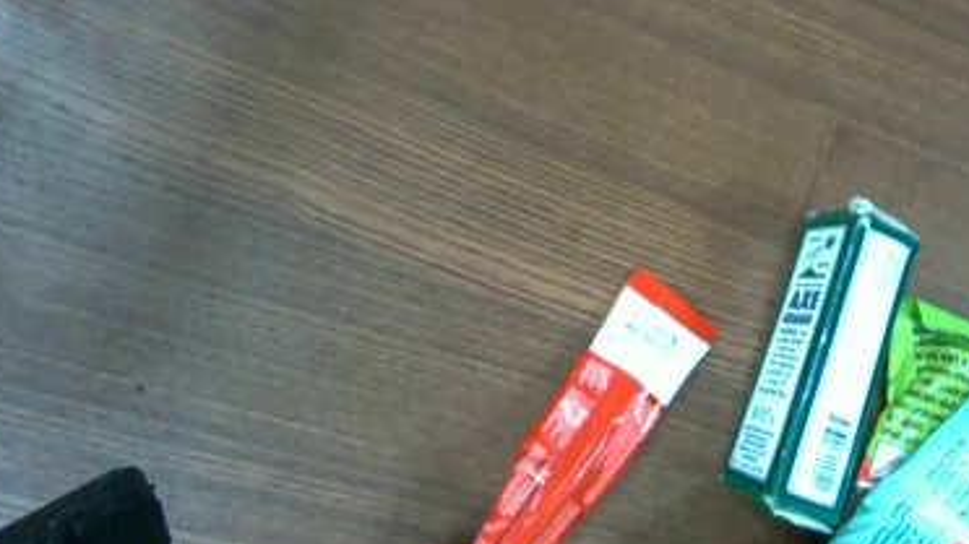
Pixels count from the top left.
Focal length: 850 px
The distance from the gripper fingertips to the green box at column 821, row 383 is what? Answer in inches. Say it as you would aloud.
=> seven inches
